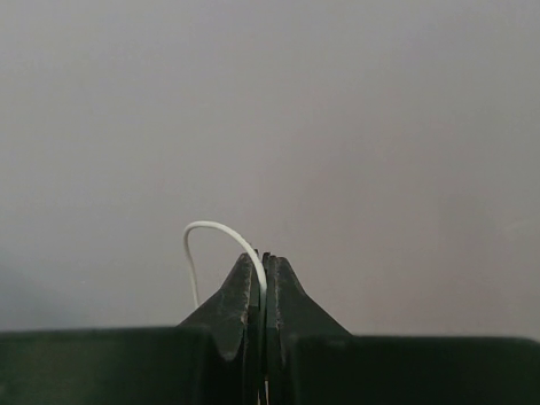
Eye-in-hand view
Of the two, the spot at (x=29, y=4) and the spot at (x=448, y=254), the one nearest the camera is the spot at (x=29, y=4).
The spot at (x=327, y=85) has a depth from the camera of 0.283 meters.
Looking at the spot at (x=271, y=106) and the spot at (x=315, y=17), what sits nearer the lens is the spot at (x=315, y=17).
